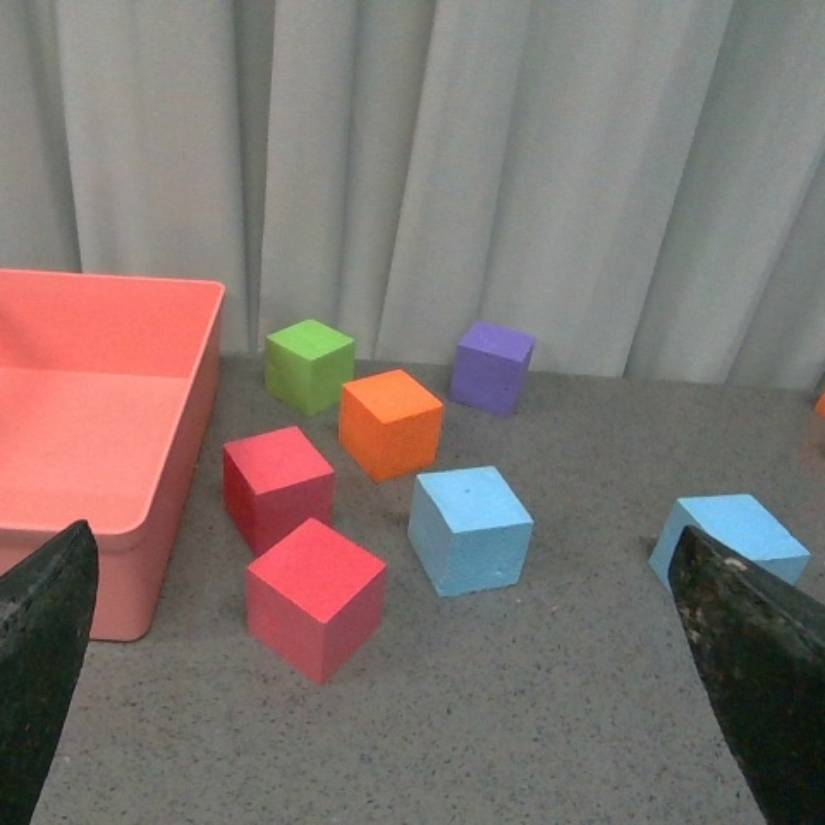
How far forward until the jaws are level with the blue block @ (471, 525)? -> About 26.6 centimetres
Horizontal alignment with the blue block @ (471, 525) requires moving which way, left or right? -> Right
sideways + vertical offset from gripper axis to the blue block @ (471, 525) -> Right by 9.0 centimetres, down by 20.8 centimetres
